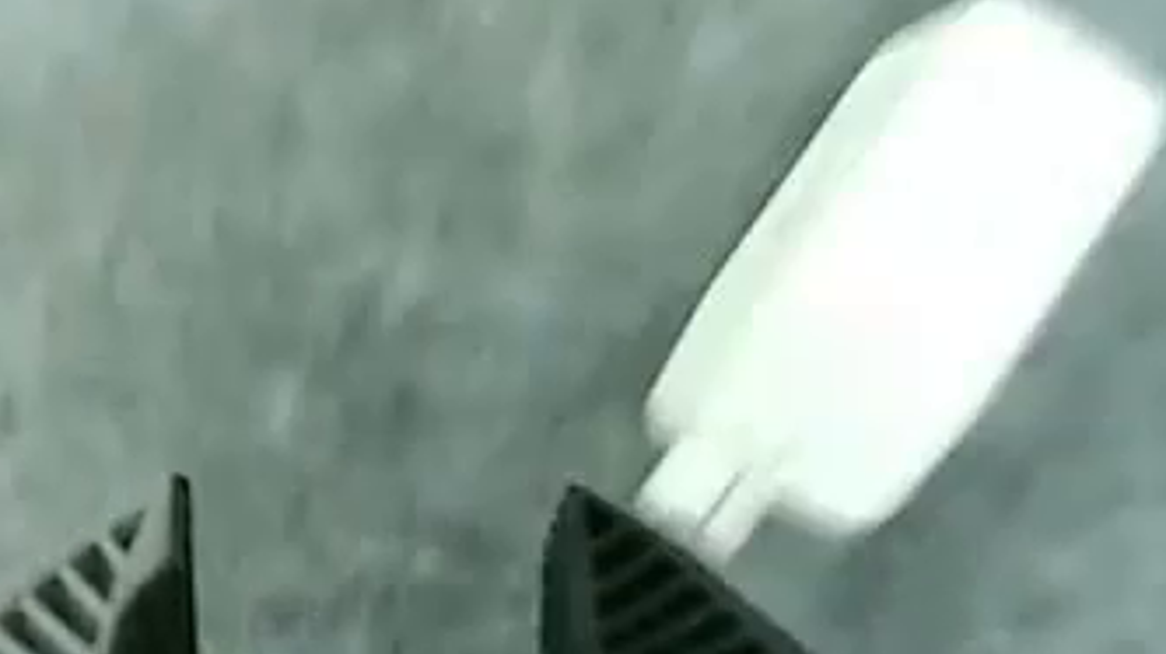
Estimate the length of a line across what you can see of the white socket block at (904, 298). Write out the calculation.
Real span: about 2.9 cm
Endpoints: (768, 203), (1009, 372)
Span in pixels = sqrt((1009 - 768)^2 + (372 - 203)^2) = 294 px
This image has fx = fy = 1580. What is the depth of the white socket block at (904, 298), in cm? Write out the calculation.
Depth = focal length * real span / span in pixels = 1580 * 2.9 / 294 = 15.6 cm
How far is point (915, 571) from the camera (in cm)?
16.1
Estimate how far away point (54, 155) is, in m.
0.170
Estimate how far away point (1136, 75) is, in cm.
16.9
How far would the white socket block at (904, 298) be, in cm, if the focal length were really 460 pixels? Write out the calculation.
Depth = focal length * real span / span in pixels = 460 * 2.9 / 294 = 4.5 cm
